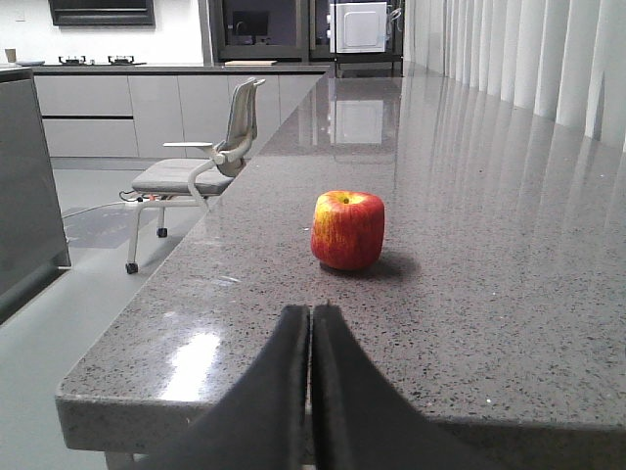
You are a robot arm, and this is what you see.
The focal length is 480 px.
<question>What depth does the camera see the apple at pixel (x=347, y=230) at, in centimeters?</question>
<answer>42.1 cm</answer>
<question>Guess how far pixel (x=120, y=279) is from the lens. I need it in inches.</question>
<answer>90.0 in</answer>
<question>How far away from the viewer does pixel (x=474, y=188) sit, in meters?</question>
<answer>0.688 m</answer>
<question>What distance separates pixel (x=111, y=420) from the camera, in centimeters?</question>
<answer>29.7 cm</answer>
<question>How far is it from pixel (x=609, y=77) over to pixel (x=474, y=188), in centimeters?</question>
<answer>49.8 cm</answer>
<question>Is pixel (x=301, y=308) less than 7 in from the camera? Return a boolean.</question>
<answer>true</answer>
